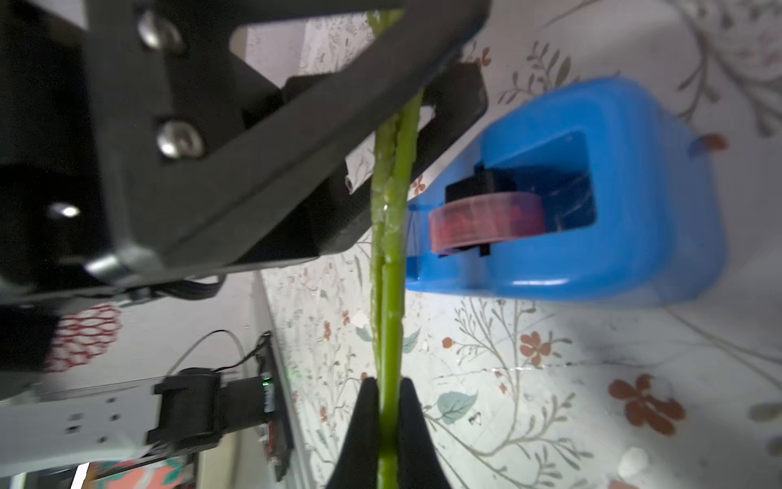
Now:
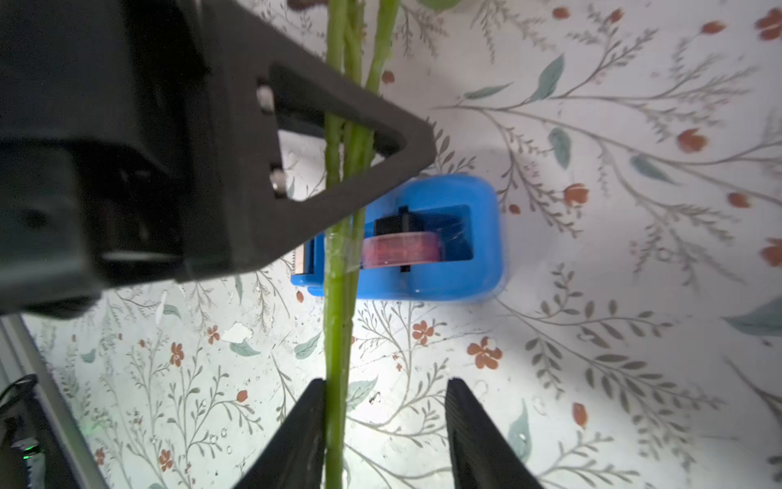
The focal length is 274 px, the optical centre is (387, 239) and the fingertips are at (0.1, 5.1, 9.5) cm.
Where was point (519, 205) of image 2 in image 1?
[724, 132]
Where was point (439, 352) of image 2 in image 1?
[560, 382]
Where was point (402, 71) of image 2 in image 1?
out of view
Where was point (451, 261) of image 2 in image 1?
[555, 232]
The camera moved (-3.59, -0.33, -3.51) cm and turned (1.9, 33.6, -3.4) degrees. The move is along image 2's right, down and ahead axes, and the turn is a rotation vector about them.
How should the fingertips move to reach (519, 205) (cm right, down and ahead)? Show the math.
Match in image 1: (724, 132)
Lens distortion: small
With the camera's turn undone = (724, 132) rotated by (-1.9, -33.6, 3.4) degrees = (474, 186)
Shift in x = 474 - 519 = -45 px
Pixels from centre = 474 - 387 = 87 px
Depth = (focal length * move right - pixels from centre * move ahead) / shift = (274 * (-3.59) - 87 * (-3.51)) / (-45) = (-983.66 - (-305.37)) / (-45) = -678.29 / (-45) = 15.1 cm
Right of the camera = (x - centre x) * depth / focal length = (519 - 387) * 15.1 / 274 = 7.3 cm
Down from the camera = (y - centre y) * depth / focal length = (205 - 239) * 15.1 / 274 = -1.9 cm
Offset = (right, down, depth) - fingertips = (7.3, -1.9, 15.1) - (0.1, 5.1, 9.5) = (7.2, -7.0, 5.6) cm
If I closed now, would that point be between the fingertips? no
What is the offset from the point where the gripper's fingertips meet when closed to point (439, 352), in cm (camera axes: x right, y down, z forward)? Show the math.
Match in image 1: (560, 382)
Lens distortion: small
With the camera's turn undone = (560, 382) rotated by (-1.9, -33.6, 3.4) degrees = (374, 376)
Shift in x = 374 - 439 = -65 px
Pixels from centre = 374 - 387 = -13 px
Depth = (focal length * move right - pixels from centre * move ahead) / shift = (274 * (-3.59) - (-13) * (-3.51)) / (-65) = (-983.66 - 45.63) / (-65) = -1029.29 / (-65) = 15.8 cm
Right of the camera ~ 3.0 cm
Down from the camera ~ 6.1 cm
Offset = (right, down, depth) - fingertips = (3.0, 6.1, 15.8) - (0.1, 5.1, 9.5) = (2.9, 1.0, 6.3) cm
If I closed now, would that point be between the fingertips? no
